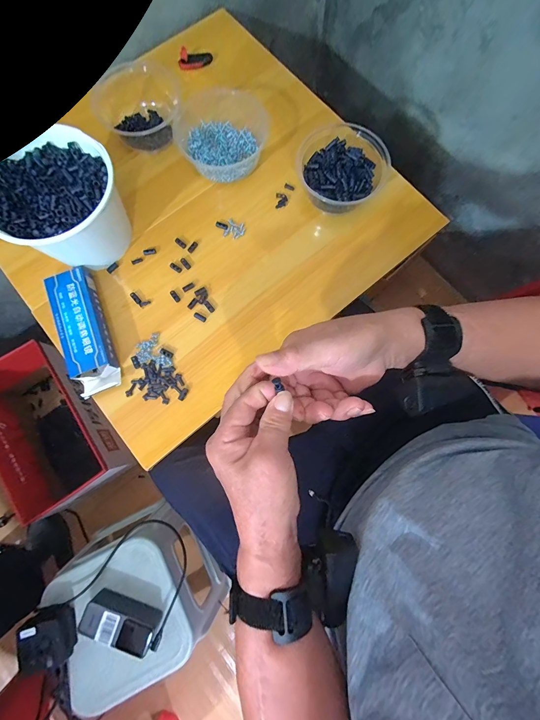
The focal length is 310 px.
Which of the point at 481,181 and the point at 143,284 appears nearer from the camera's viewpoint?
the point at 143,284

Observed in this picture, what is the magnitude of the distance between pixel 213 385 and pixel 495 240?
0.798 metres

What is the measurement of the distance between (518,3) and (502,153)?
23.5 cm

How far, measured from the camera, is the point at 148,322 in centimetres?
46.0

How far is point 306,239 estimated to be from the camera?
0.489 meters

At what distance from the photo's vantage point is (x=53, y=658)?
0.569 m

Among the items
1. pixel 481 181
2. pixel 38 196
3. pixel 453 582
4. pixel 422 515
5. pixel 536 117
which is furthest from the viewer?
pixel 481 181

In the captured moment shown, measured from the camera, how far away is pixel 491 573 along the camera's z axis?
0.207m

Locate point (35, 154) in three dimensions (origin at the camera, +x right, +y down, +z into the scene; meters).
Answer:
(-0.309, -0.271, 0.408)

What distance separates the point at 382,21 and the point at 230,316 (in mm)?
722

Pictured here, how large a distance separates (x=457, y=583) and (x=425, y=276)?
97.6 centimetres

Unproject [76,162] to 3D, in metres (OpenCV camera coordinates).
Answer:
(-0.256, -0.263, 0.412)

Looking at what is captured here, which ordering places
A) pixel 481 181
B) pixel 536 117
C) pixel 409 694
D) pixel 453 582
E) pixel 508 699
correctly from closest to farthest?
pixel 508 699 → pixel 409 694 → pixel 453 582 → pixel 536 117 → pixel 481 181

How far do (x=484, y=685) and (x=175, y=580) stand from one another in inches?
24.34

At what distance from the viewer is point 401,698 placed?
18.8 cm

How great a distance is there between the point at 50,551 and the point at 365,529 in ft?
3.196

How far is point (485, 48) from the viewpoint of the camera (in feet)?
1.778

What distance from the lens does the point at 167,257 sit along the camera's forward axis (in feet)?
1.563

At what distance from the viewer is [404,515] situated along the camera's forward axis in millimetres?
260

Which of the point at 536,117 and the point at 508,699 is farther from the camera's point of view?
the point at 536,117

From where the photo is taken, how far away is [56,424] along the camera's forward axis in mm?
941

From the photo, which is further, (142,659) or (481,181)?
(481,181)

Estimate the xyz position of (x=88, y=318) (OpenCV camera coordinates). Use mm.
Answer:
(-252, -57, 430)
